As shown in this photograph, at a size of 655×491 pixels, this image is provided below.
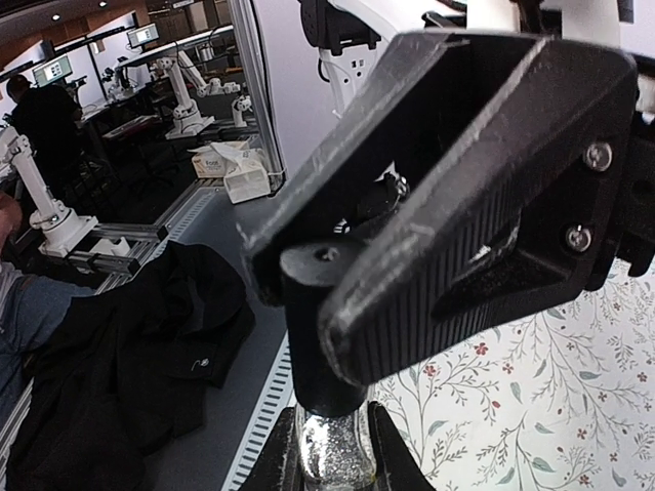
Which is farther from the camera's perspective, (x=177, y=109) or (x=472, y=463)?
(x=177, y=109)

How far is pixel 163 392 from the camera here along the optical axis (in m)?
0.41

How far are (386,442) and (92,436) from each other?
1.265 ft

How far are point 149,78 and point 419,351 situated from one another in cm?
429.8

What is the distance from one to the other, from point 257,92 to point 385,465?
74.1 cm

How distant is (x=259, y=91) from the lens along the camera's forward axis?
683 millimetres

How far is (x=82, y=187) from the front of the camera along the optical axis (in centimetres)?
269.1

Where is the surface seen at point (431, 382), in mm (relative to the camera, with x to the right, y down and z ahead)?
(127, 169, 395)

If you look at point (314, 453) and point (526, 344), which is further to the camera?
point (526, 344)

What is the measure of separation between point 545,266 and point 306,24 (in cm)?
40.1

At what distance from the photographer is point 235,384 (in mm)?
431

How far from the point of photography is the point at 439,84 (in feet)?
0.23

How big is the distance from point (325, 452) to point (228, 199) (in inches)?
31.45

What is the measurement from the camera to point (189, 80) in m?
1.11

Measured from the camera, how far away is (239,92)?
110.7cm

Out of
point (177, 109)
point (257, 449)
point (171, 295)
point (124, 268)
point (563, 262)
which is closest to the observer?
point (563, 262)

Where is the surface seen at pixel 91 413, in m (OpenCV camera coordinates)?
(-0.269, 0.192, 0.303)

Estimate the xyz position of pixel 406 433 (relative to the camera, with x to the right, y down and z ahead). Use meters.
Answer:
(0.089, 0.213, 0.351)

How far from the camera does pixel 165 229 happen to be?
738 millimetres

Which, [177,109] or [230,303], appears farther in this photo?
[177,109]

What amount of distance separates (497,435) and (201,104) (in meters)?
1.37

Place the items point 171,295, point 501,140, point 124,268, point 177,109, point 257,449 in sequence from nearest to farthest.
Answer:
1. point 501,140
2. point 257,449
3. point 171,295
4. point 124,268
5. point 177,109

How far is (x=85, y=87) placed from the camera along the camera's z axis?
279.9 cm
